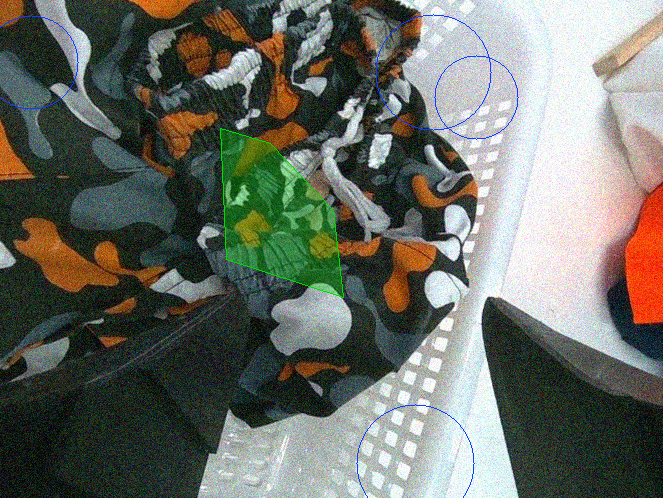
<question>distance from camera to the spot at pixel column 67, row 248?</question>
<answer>7 inches</answer>
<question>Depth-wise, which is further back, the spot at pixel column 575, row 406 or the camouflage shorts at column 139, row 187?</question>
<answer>the camouflage shorts at column 139, row 187</answer>
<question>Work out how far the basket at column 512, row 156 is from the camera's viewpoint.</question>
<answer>9 inches</answer>
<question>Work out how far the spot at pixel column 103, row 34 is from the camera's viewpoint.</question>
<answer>6 inches</answer>
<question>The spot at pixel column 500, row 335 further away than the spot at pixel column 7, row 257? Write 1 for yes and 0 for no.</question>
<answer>0</answer>
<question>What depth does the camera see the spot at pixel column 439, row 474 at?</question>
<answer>8 inches</answer>
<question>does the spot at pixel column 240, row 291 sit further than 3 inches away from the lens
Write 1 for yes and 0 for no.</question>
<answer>1</answer>
